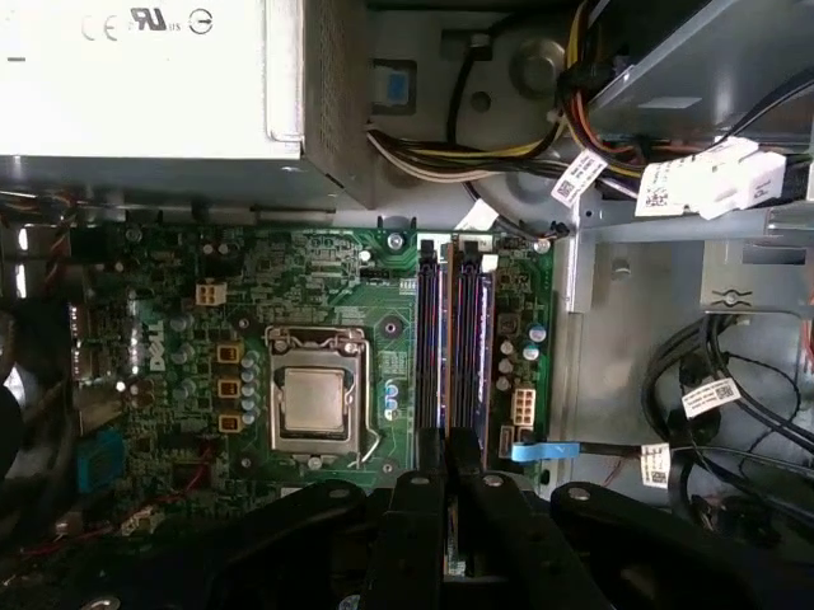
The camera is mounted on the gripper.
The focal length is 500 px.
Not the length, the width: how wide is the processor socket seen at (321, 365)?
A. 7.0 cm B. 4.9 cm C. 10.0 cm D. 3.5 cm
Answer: B
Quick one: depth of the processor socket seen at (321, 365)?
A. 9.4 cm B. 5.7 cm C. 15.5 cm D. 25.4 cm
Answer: D
